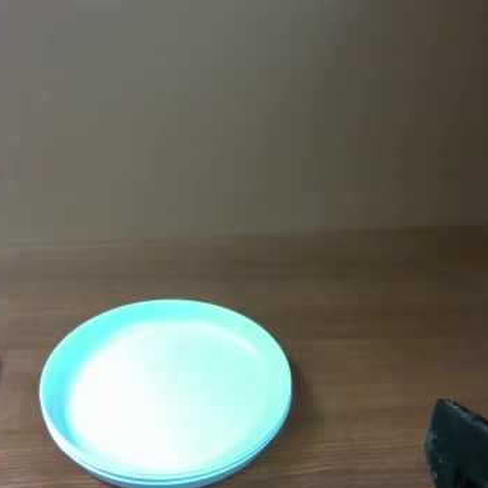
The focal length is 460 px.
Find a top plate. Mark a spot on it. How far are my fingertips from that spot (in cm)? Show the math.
Where the fingertips would meet: at (206, 420), depth ≈ 9.5 cm
Top plate: at (165, 380), depth ≈ 35.8 cm
Ahead = object depth − fingertip depth = 35.8 − 9.5 = 26.3 cm
Right of the fingertips ≈ -3.2 cm
Down from the fingertips ≈ 6.5 cm
Straight-line distance = √(ahead² + right² + down²) = √(26.3² + (-3.2)² + 6.5²) = 27.3 cm
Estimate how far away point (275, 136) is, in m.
0.58
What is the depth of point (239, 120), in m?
0.56
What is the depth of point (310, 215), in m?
0.63
